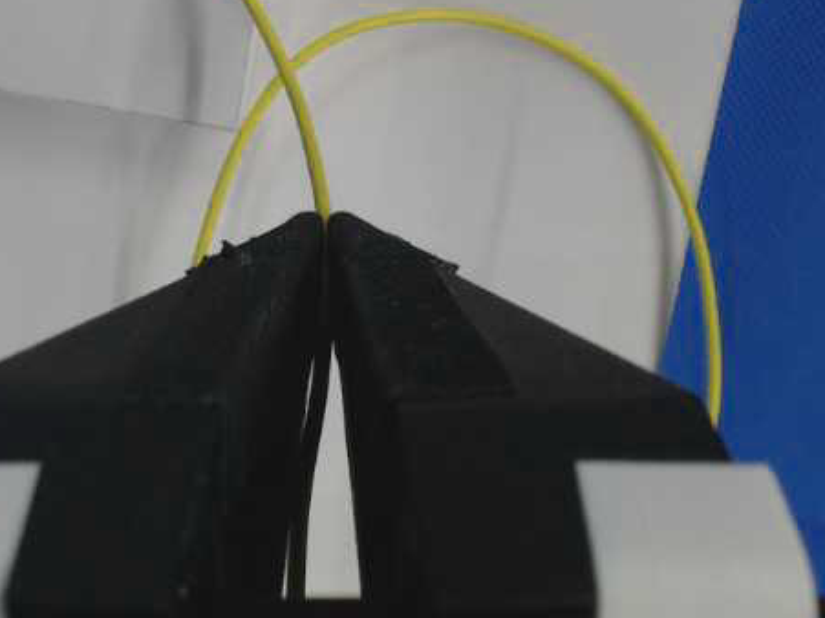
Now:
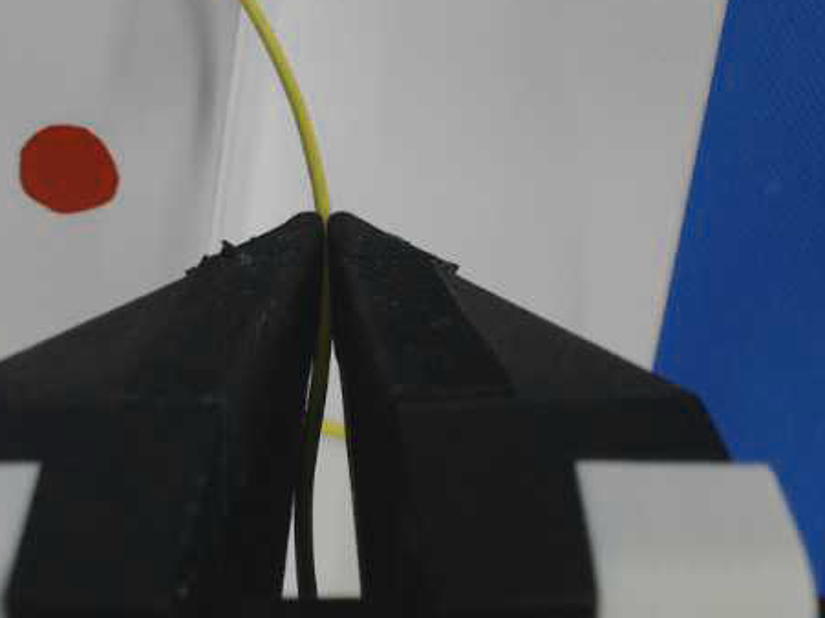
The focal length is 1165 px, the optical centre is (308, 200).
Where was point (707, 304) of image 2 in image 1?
[777, 21]
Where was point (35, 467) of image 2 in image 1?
on the gripper
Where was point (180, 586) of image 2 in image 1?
on the gripper
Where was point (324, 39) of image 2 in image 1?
out of view
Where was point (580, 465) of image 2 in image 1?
on the gripper
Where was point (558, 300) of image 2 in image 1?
[625, 6]
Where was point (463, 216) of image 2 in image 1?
out of view
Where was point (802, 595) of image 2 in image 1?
on the gripper
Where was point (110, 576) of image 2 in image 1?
on the gripper
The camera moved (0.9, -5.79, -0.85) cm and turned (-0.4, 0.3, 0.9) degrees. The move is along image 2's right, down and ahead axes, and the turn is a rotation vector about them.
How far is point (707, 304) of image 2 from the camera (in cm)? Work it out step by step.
Match in image 1: (777, 21)
Lens distortion: small
Corrected for the turn = (777, 21) rotated by (0.4, -0.3, -0.9) degrees = (768, 6)
Disparity in y = 6 - 304 = -298 px
Pixels from centre = 6 - 200 = -194 px
Depth = (focal length * move down - pixels from centre * move ahead) / disparity = (1165 * (-5.79) - (-194) * (-0.85)) / (-298) = (-6745.35 - 164.9) / (-298) = -6910.25 / (-298) = 23.2 cm
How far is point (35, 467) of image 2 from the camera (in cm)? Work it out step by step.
Match in image 1: it moves with the camera, so can't triangulate
Depth ≈ 7.1 cm
